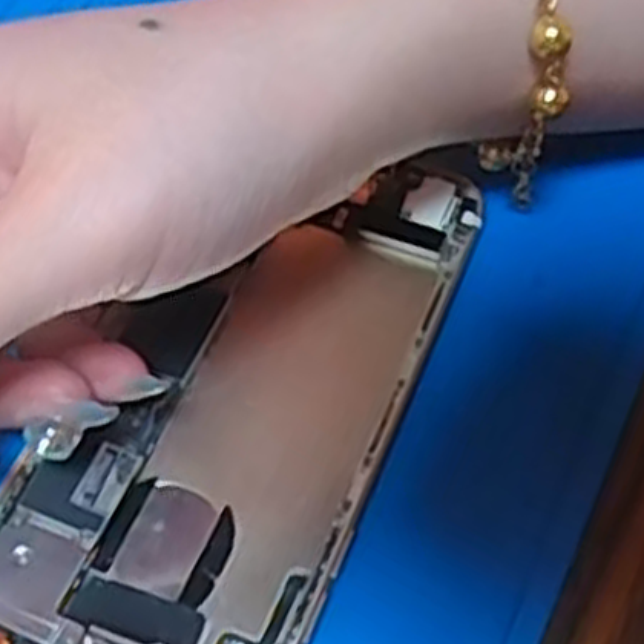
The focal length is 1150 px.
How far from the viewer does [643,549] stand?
0.217m

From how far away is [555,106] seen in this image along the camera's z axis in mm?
213

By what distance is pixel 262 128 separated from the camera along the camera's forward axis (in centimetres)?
18.4

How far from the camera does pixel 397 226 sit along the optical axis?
25.2 centimetres

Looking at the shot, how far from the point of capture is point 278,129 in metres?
0.186

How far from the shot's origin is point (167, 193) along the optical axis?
0.177 metres

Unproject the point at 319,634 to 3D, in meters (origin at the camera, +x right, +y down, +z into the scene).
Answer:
(0.000, 0.055, 0.208)

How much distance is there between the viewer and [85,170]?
0.174 metres

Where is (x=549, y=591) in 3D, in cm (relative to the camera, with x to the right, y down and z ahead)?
(4.2, 4.9, 21.4)

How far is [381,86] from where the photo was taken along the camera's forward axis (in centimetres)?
19.5

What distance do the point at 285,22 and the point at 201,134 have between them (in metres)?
0.028

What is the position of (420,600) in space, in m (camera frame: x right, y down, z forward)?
(0.018, 0.050, 0.212)

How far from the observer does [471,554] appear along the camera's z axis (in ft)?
0.710
